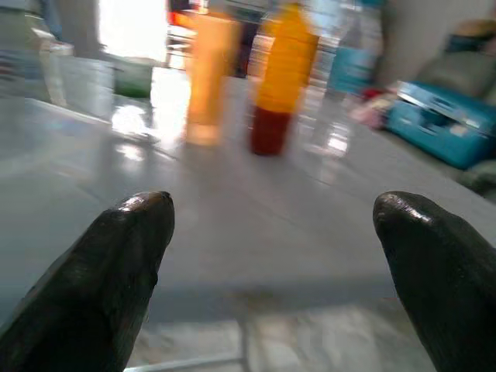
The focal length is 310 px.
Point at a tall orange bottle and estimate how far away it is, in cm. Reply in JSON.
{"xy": [208, 74], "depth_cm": 37.1}
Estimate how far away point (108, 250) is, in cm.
6.3
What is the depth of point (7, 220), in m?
0.22
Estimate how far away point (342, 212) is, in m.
0.32
